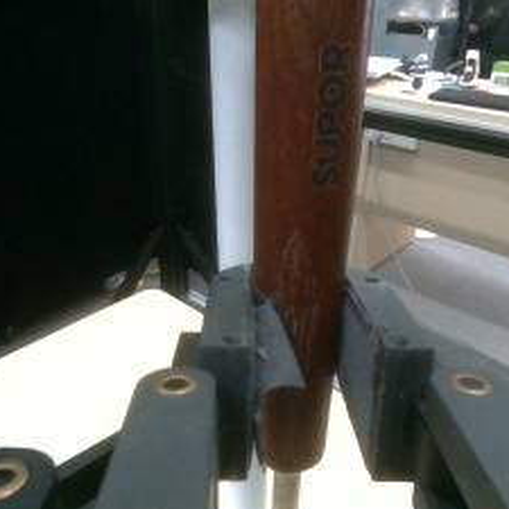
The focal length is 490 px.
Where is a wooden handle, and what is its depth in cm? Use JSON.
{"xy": [311, 30], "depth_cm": 7.4}
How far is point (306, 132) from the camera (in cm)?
7.9
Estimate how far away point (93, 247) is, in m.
1.514
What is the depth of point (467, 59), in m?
1.637
